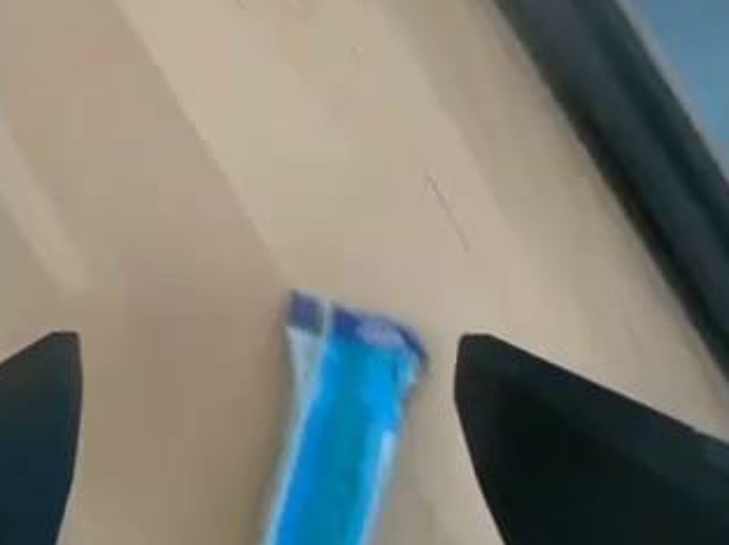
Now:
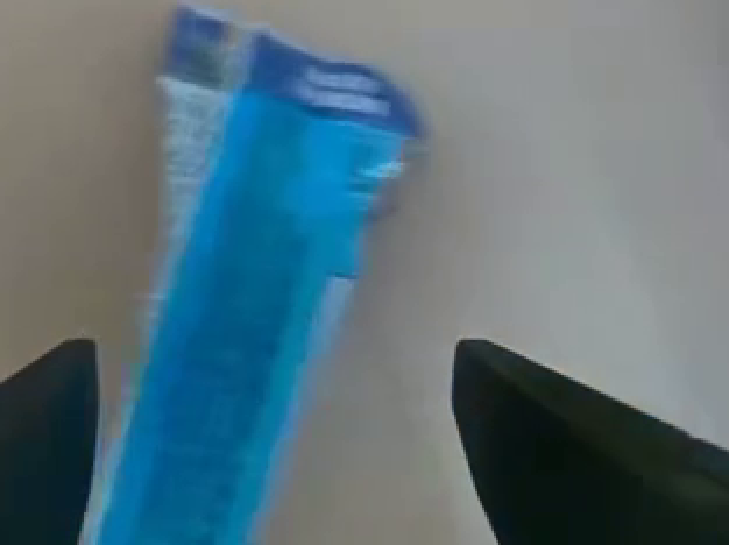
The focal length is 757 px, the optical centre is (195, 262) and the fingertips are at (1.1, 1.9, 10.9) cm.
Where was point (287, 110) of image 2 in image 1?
[354, 345]
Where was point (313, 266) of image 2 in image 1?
[375, 423]
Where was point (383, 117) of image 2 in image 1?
[404, 347]
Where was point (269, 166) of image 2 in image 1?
[346, 378]
